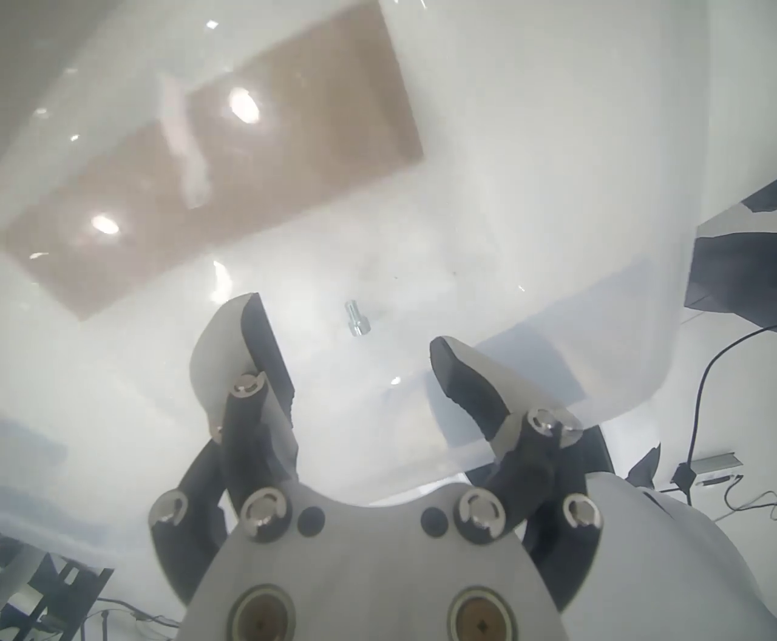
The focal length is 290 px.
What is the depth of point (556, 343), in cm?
18.3
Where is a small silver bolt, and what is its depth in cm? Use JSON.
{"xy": [356, 318], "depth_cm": 18.3}
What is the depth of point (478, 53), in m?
0.128
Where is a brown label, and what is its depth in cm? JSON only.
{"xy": [213, 158], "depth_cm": 14.8}
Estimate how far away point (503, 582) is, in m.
0.050
